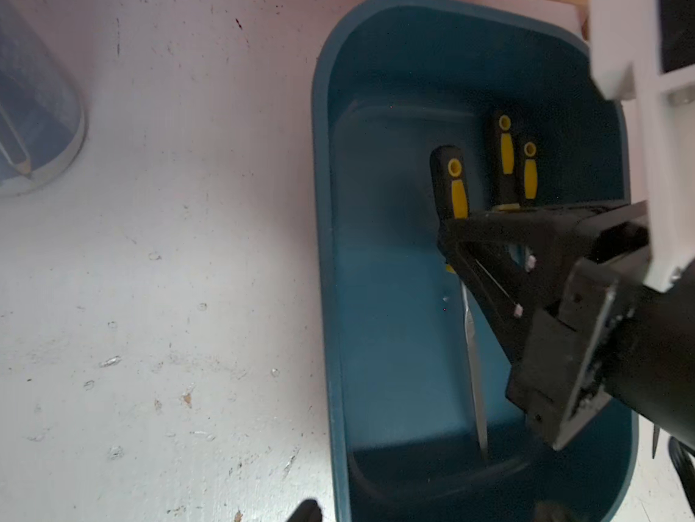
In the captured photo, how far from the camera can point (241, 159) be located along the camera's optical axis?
0.721ft

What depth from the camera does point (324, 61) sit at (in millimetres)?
165

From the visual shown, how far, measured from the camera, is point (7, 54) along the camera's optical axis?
14.8 cm

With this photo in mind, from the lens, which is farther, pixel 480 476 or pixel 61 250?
pixel 480 476

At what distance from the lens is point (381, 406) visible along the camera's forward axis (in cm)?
22.4

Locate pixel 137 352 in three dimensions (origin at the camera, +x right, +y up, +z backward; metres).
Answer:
(-0.092, -0.040, -0.205)

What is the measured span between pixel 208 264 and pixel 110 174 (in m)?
0.053

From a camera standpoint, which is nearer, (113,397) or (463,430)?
(113,397)

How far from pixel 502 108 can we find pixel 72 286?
23.4 cm

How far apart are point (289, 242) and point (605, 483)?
0.208 m

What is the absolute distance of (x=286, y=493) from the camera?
21.4cm

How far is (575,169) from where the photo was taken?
8.90 inches

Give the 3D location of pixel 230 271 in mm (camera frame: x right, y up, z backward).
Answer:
(-54, -6, -216)

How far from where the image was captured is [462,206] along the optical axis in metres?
0.221

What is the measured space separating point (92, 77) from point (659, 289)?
24.1 centimetres

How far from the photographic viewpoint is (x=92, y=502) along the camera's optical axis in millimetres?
198

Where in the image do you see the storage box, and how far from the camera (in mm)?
(331, 287), 159 mm
